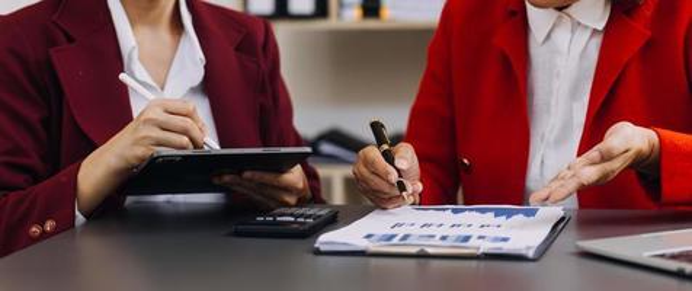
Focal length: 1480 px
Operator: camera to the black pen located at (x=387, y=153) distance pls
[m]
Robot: around 1.92 metres
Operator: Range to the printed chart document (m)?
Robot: around 1.62 metres
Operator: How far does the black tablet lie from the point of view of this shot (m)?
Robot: around 1.79 metres
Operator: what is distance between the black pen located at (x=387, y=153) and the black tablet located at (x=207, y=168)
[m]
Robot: around 0.26 metres
